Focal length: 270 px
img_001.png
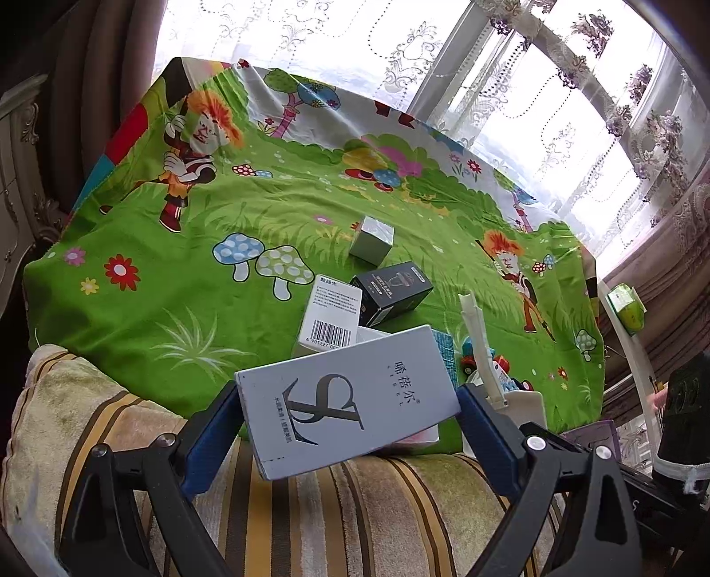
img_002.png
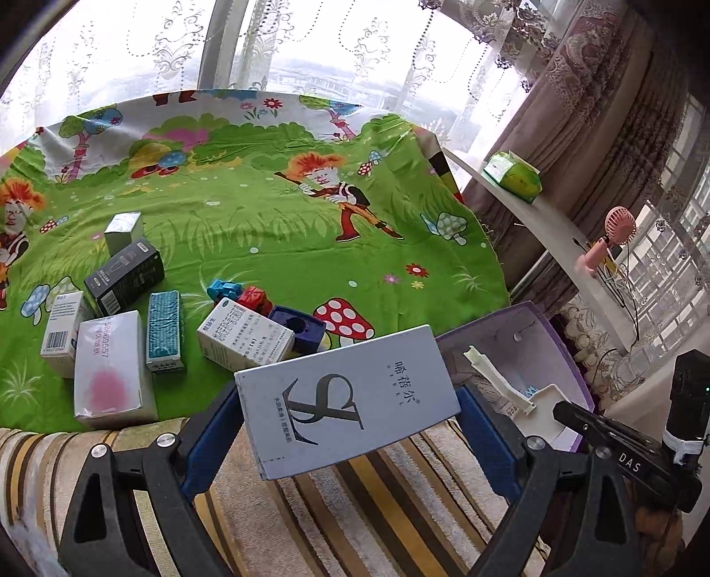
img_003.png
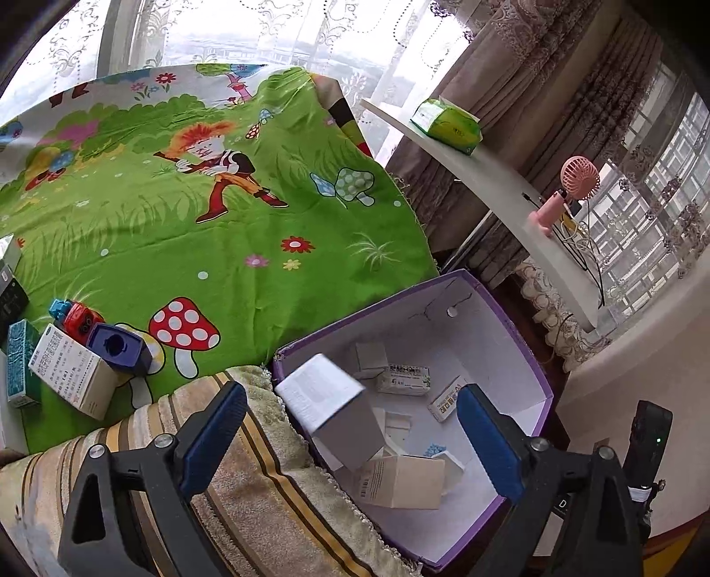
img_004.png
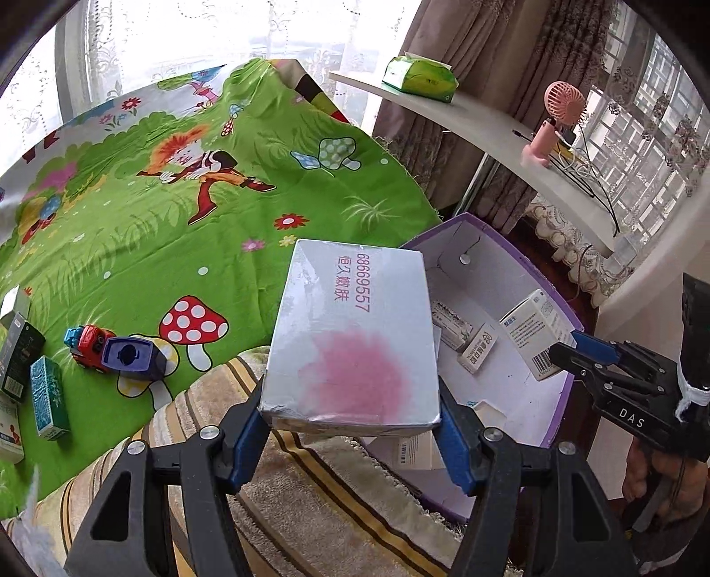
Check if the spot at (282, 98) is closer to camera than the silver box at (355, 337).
No
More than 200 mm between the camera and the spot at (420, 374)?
No
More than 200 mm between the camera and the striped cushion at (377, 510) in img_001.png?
No
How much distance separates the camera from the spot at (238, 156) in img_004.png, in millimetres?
That's 340 mm.
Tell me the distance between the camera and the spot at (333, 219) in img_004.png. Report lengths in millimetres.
Approximately 294 mm.
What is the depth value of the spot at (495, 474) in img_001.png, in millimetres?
Around 67 mm.
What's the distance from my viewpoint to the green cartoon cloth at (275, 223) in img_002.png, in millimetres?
I'd say 352 mm.
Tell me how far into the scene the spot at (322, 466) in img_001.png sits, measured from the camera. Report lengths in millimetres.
Its depth is about 82 mm.
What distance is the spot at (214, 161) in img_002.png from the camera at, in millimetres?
About 415 mm.
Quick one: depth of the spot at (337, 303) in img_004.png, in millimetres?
It's 111 mm away.
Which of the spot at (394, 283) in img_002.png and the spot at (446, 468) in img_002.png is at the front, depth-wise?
It's the spot at (446, 468) in img_002.png.
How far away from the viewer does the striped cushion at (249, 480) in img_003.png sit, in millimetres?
I'd say 108 mm.
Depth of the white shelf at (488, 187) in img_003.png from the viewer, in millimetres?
The white shelf at (488, 187) in img_003.png sits about 418 mm away.
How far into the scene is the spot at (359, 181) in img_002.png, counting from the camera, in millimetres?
It's roughly 477 mm from the lens.
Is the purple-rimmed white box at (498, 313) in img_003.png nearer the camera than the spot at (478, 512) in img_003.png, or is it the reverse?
That would be the spot at (478, 512) in img_003.png.
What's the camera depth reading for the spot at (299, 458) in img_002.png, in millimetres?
The spot at (299, 458) in img_002.png sits about 81 mm away.
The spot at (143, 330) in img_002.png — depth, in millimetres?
Maybe 189 mm.
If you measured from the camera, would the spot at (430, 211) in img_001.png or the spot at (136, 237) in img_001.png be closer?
Looks like the spot at (136, 237) in img_001.png.
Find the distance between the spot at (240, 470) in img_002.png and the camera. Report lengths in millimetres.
About 113 mm from the camera.
